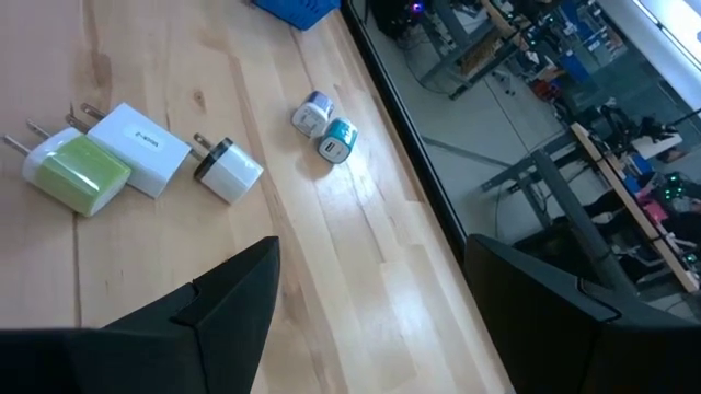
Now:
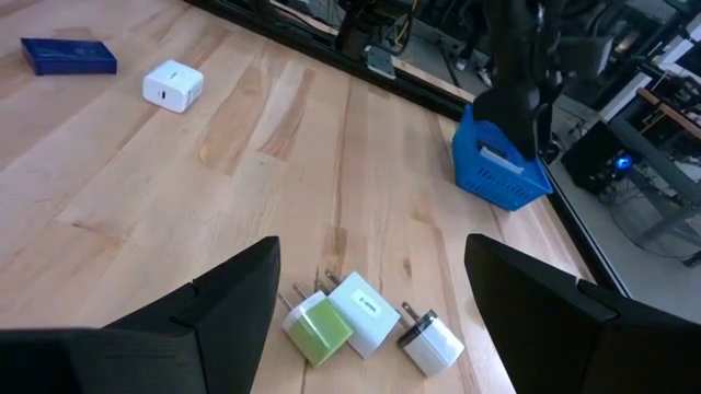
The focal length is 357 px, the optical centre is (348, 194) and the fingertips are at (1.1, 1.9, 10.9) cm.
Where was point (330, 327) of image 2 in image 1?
[96, 168]
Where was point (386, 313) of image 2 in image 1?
[172, 146]
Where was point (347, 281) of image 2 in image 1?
[114, 115]
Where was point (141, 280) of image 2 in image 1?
out of view
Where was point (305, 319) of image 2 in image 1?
[53, 162]
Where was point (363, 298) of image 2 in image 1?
[139, 132]
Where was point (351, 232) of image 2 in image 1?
[116, 59]
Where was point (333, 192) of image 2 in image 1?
[79, 7]
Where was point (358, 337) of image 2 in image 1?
[141, 176]
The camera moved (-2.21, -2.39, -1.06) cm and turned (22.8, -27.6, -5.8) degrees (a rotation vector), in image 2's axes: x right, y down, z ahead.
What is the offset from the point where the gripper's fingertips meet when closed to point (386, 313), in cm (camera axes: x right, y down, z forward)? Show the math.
Same point in image 1: (172, 146)
Lens distortion: small
With the camera's turn undone = (172, 146) rotated by (-22.8, 27.6, 5.8) degrees = (355, 283)
Disparity in x = 355 - 386 = -31 px
Pixels from centre = 355 - 348 = 7 px
Depth = (focal length * move right - pixels from centre * move ahead) / disparity = (357 * (-2.21) - 7 * (-1.06)) / (-31) = (-788.97 - (-7.42)) / (-31) = -781.55 / (-31) = 25.2 cm
Right of the camera = (x - centre x) * depth / focal length = (386 - 348) * 25.2 / 357 = 2.7 cm
Down from the camera = (y - centre y) * depth / focal length = (313 - 194) * 25.2 / 357 = 8.4 cm
Offset = (right, down, depth) - fingertips = (2.7, 8.4, 25.2) - (1.1, 1.9, 10.9) = (1.6, 6.5, 14.3) cm
Between the fingers? no
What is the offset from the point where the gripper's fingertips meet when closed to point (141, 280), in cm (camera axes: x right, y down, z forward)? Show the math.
Same point in image 1: out of view, so can't triangulate
Estimated depth ≈ 21.8 cm
Right of the camera ≈ -12.8 cm
Down from the camera ≈ 5.3 cm
Offset = (right, down, depth) - fingertips = (-12.8, 5.3, 21.8) - (1.1, 1.9, 10.9) = (-13.9, 3.4, 10.9) cm
Between the fingers? no
